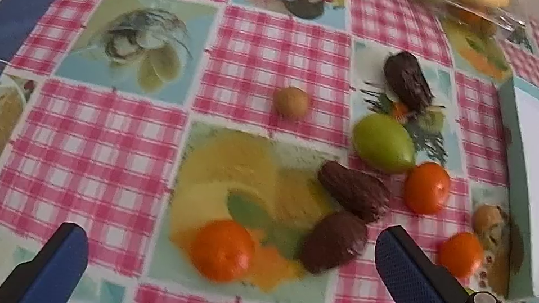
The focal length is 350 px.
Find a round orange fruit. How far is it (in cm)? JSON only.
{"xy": [221, 252], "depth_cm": 17.8}
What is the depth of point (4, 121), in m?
0.228
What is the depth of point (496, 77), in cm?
30.9
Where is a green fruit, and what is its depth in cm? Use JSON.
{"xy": [383, 143], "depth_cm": 22.1}
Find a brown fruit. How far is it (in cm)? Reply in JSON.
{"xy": [362, 194], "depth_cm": 20.4}
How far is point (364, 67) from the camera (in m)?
0.294
